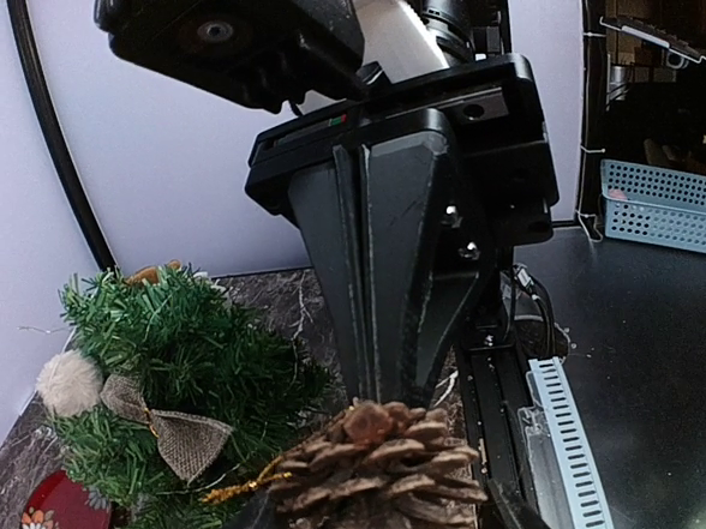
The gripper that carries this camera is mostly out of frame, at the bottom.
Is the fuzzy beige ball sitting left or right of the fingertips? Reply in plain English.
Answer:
Looks like left.
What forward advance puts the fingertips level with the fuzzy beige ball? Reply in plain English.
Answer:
The fuzzy beige ball: 4.5 inches.
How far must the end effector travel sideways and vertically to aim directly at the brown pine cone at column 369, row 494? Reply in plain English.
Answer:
Move the gripper 0.1 inches left and 0.7 inches up.
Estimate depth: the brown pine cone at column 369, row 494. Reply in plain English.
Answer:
Estimated at 3.0 inches.
